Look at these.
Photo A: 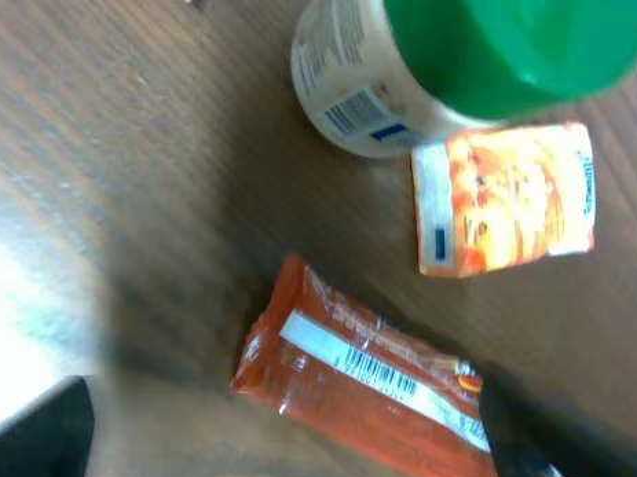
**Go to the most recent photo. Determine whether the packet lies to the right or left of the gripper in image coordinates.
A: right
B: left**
A

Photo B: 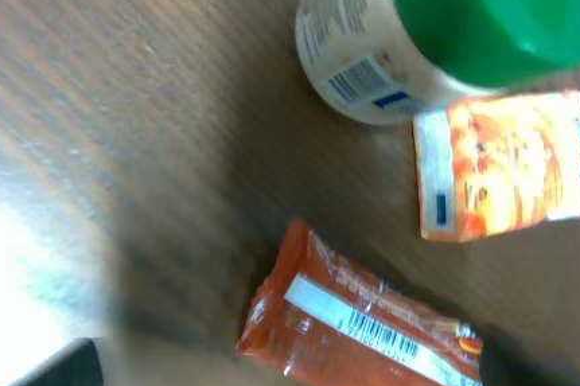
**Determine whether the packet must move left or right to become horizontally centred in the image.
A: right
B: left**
B

